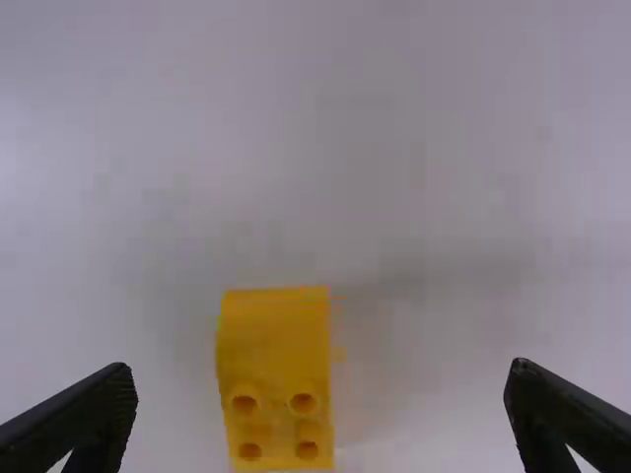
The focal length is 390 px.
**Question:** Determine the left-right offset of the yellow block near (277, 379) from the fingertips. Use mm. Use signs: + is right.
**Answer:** -11

